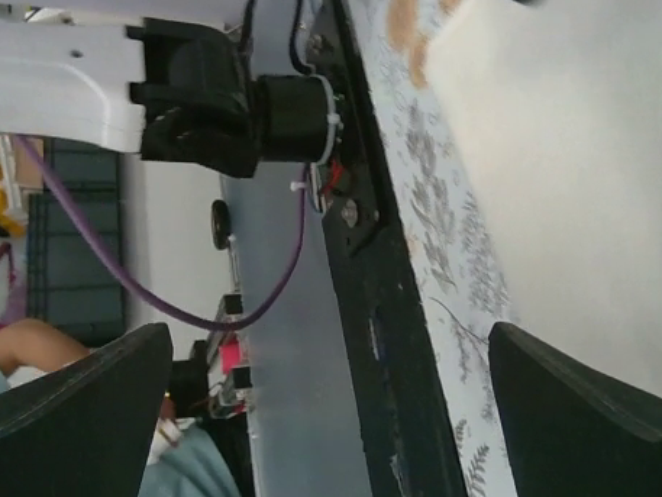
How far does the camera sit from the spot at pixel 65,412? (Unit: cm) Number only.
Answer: 9.0
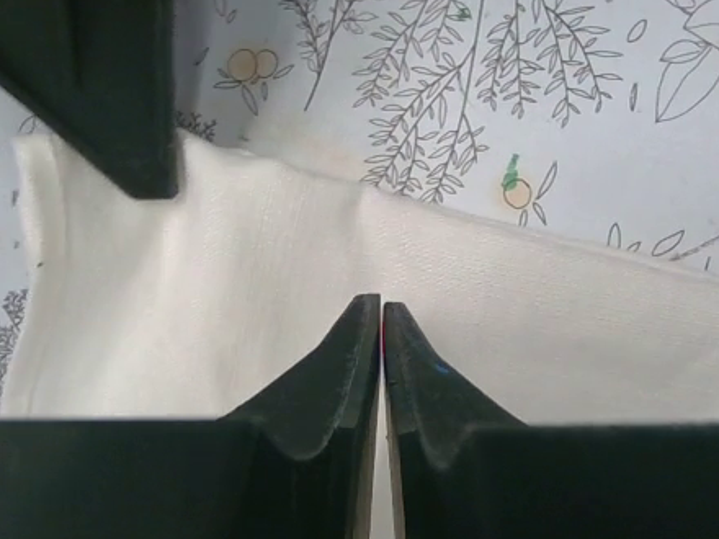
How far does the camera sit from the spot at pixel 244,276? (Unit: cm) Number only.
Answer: 19.8
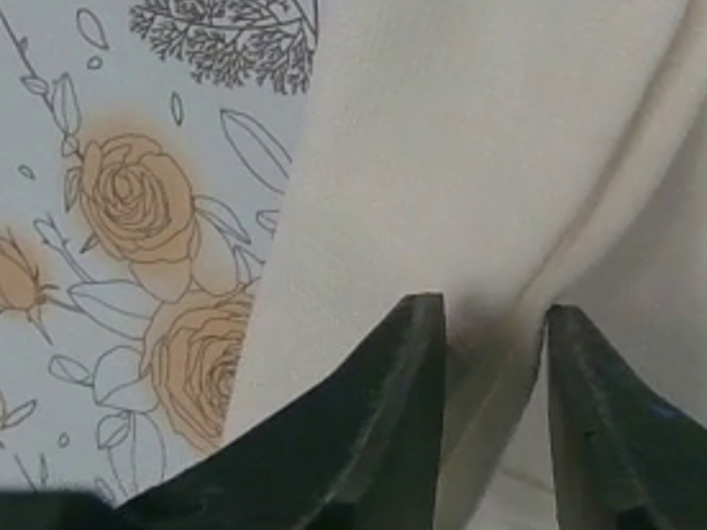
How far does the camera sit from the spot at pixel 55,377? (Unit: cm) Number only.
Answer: 22.8
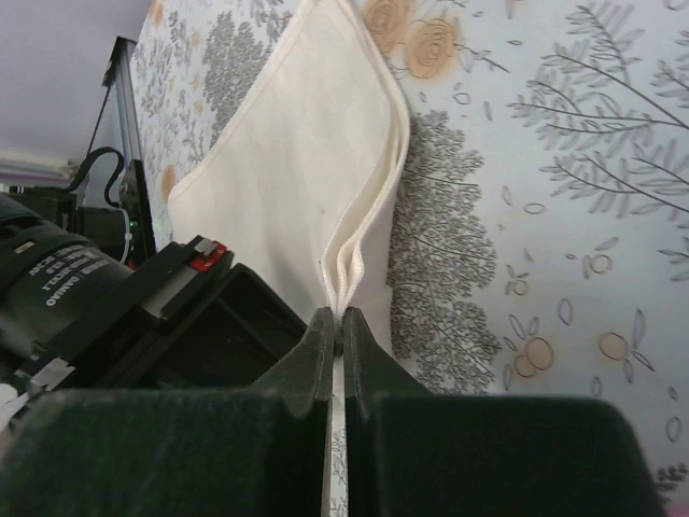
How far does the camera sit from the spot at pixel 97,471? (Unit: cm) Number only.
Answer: 3.1
